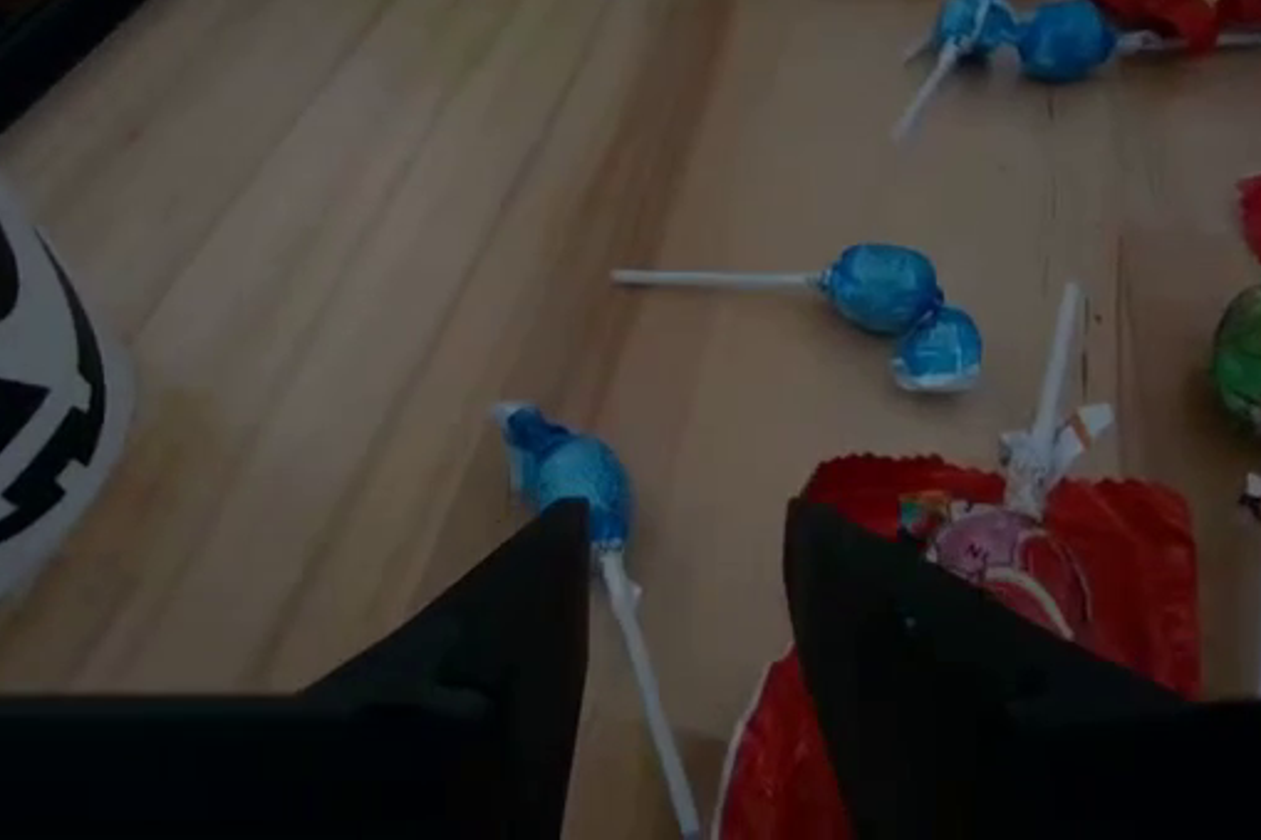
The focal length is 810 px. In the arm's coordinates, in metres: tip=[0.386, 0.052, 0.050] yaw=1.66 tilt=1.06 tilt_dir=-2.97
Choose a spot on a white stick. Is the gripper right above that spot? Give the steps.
White stick: pixel (615, 581)
Going straight down, the gripper lands at: (719, 678)
Error right in the picture ≈ -0.018 m
Error up in the picture ≈ 0.019 m
Picture right, in the arm's axes = (cos(yaw), sin(yaw)) = (cos(1.66), sin(1.66)) = (-0.089, 0.996)
Picture up, in the arm's axes = (-sin(yaw), cos(yaw)) = (-0.996, -0.089)
Move = error right × picture right + error up × picture up = -0.018 × (-0.089, 0.996) + 0.019 × (-0.996, -0.089) = (-0.017, -0.020) m
Goal = tip + move = (0.386, 0.052) + (-0.017, -0.020) = (0.369, 0.032) m
Length of the move = √((-0.017)² + (-0.020)²) = 0.026 m
Lined up (within 0.02 m)? 0.026 ≥ 0.02, so no
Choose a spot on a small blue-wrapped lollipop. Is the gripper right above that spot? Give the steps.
Small blue-wrapped lollipop: pixel (566, 467)
Going straight down, the gripper lands at: (719, 678)
Error right in the picture ≈ -0.026 m
Error up in the picture ≈ 0.037 m
Picture right, in the arm's axes = (cos(yaw), sin(yaw)) = (cos(1.66), sin(1.66)) = (-0.089, 0.996)
Picture up, in the arm's axes = (-sin(yaw), cos(yaw)) = (-0.996, -0.089)
Move = error right × picture right + error up × picture up = -0.026 × (-0.089, 0.996) + 0.037 × (-0.996, -0.089) = (-0.035, -0.029) m
Goal = tip + move = (0.386, 0.052) + (-0.035, -0.029) = (0.351, 0.023) m
Length of the move = √((-0.035)² + (-0.029)²) = 0.045 m
Lined up (within 0.02 m)? 0.045 ≥ 0.02, so no
